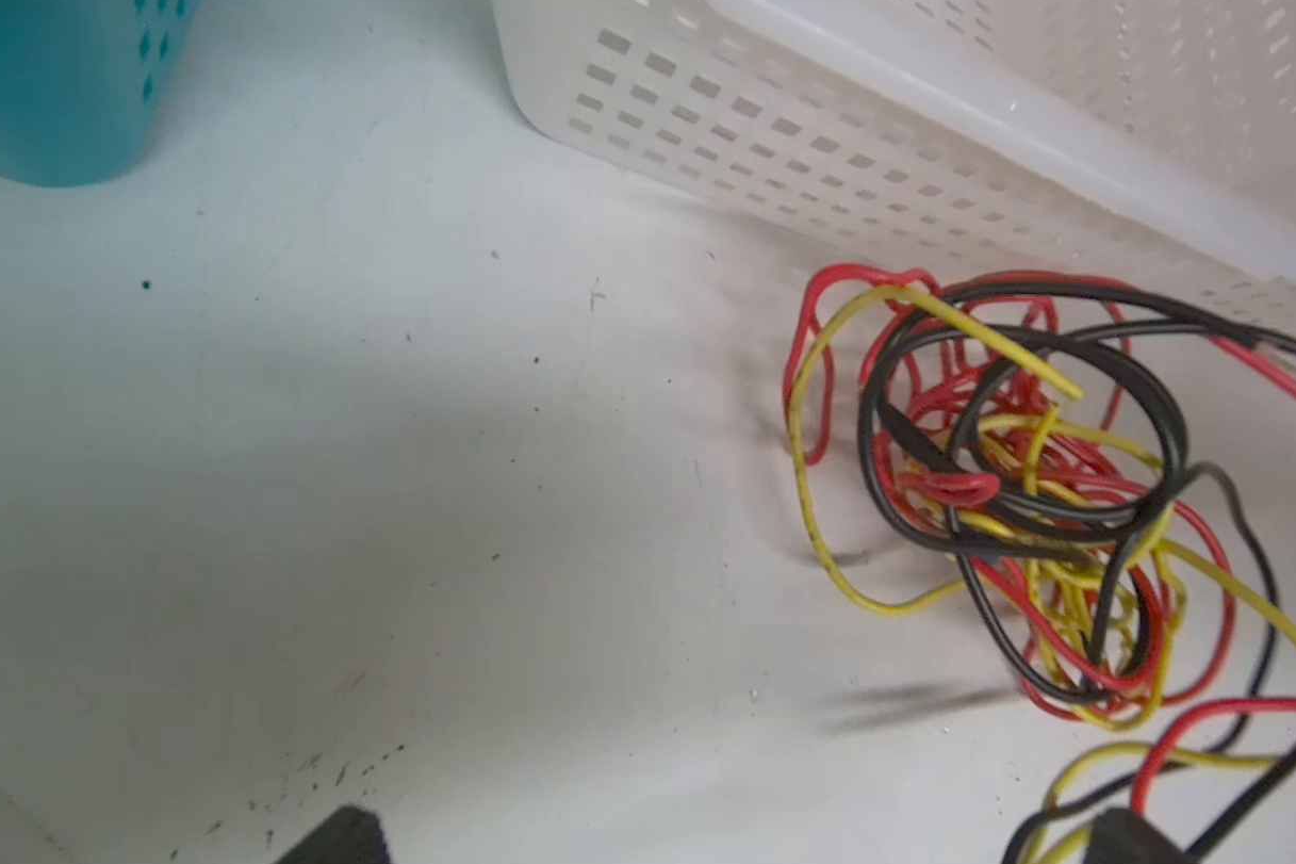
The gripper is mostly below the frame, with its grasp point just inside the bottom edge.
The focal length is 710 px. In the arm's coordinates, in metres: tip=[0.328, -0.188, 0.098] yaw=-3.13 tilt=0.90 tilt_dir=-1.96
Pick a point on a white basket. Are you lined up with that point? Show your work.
White basket: pixel (836, 30)
Where the gripper would land if lowered straight down: (570, 797)
Error right in the image ≈ 0.007 m
Error up in the image ≈ 0.115 m
Image right, in the arm's axes = (cos(yaw), sin(yaw)) = (cos(-3.13), sin(-3.13)) = (-1.000, -0.012)
Image up, in the arm's axes = (-sin(yaw), cos(yaw)) = (0.012, -1.000)
Move = error right × image right + error up × image up = 0.007 × (-1.000, -0.012) + 0.115 × (0.012, -1.000) = (-0.006, -0.115) m
Target = tip + move = (0.328, -0.188) + (-0.006, -0.115) = (0.322, -0.303) m
Distance to move = √((-0.006)² + (-0.115)²) = 0.115 m
Lined up (within 0.02 m)? 0.115 ≥ 0.02, so no
